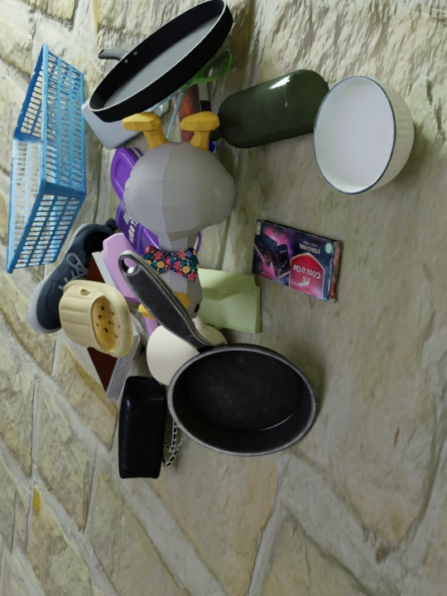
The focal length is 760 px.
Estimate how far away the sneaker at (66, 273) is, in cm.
134.4
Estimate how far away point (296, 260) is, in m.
0.939
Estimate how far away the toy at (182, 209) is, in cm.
97.6
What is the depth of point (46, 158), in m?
1.349
